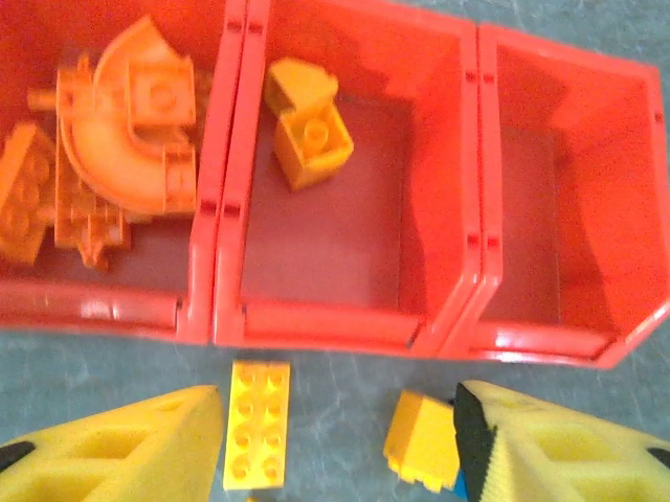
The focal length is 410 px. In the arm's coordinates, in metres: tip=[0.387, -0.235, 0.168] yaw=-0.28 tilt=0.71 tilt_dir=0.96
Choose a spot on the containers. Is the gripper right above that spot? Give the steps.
Containers: pixel (225, 198)
Going straight down, the gripper lands at: (269, 367)
Error right in the picture ≈ -0.027 m
Error up in the picture ≈ 0.073 m
Picture right, in the arm's axes = (cos(yaw), sin(yaw)) = (cos(-0.28), sin(-0.28)) = (0.961, -0.276)
Picture up, in the arm's axes = (-sin(yaw), cos(yaw)) = (0.276, 0.961)
Move = error right * picture right + error up * picture up = -0.027 * (0.961, -0.276) + 0.073 * (0.276, 0.961) = (-0.006, 0.078) m
New position = tip + move = (0.387, -0.235) + (-0.006, 0.078) = (0.381, -0.157) m
Length of the move = sqrt((-0.006)^2 + 0.078^2) = 0.078 m
Lined up (within 0.02 m)? 0.078 >= 0.02, so no
